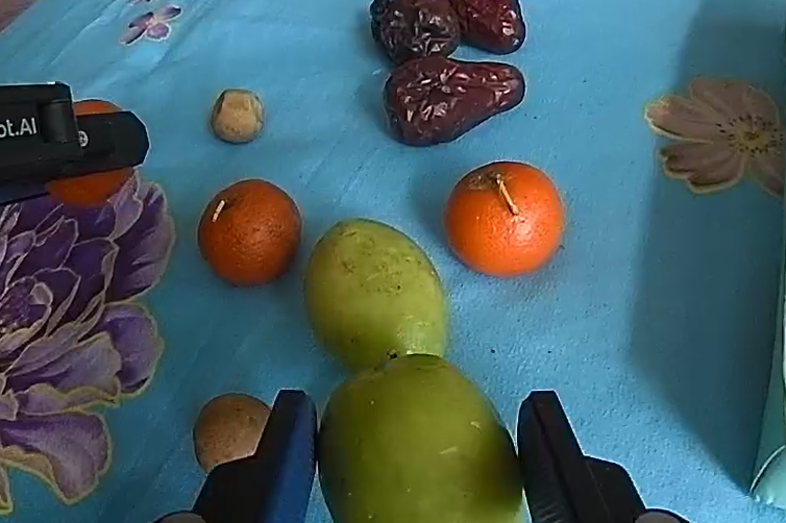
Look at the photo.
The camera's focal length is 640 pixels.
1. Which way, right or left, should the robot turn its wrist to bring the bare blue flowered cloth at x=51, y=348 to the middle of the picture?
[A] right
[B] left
B
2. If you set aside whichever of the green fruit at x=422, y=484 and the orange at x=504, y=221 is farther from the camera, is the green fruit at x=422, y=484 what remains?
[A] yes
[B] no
A
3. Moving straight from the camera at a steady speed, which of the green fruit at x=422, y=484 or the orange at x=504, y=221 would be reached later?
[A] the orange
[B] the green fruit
A
